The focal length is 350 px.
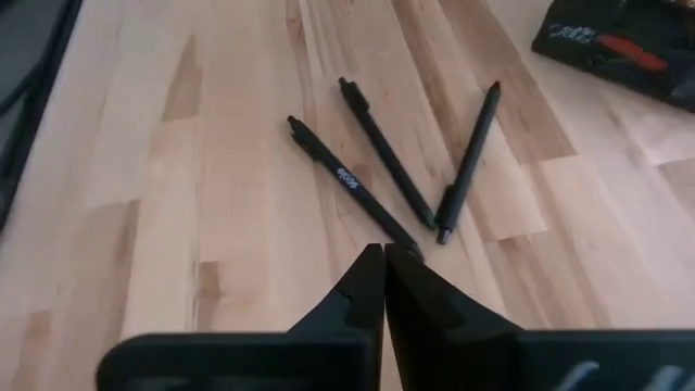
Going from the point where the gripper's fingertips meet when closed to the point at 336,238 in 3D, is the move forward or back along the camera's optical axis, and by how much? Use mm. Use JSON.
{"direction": "forward", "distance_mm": 112}

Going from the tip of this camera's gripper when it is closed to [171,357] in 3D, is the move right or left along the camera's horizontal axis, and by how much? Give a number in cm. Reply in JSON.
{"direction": "left", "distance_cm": 2.9}

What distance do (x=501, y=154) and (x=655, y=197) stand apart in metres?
0.10

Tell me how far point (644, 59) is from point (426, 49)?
0.517 feet

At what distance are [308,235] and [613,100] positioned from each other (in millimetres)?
247

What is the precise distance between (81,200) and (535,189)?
312mm

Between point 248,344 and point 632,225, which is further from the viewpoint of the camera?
point 632,225

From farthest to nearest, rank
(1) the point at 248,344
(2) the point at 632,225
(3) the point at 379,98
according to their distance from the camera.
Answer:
(3) the point at 379,98 → (2) the point at 632,225 → (1) the point at 248,344

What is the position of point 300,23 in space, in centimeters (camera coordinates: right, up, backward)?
(-5.1, 16.1, -32.9)

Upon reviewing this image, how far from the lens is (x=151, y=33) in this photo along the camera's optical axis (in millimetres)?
335

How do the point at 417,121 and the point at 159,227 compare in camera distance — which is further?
the point at 417,121

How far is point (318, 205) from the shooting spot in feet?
0.77

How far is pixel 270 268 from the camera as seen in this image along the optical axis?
0.21 meters

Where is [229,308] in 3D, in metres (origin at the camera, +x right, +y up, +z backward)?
(-0.072, -0.066, -0.203)

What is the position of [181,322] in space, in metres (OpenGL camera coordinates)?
(-0.099, -0.073, -0.201)

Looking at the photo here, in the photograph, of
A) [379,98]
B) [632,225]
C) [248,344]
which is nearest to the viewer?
[248,344]

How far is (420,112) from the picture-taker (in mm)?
268

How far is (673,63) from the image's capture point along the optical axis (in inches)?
9.48

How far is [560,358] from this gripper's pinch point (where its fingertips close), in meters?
0.07

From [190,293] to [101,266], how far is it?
2.55 inches

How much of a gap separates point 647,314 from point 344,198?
0.18 m

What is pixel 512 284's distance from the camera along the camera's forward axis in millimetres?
201

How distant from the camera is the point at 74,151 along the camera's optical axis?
0.27 m

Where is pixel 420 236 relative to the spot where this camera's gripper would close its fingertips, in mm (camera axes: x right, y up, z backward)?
(31, -7, -110)

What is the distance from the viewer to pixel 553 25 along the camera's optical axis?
0.906ft

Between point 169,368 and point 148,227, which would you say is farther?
point 148,227

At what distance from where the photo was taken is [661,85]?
252 mm
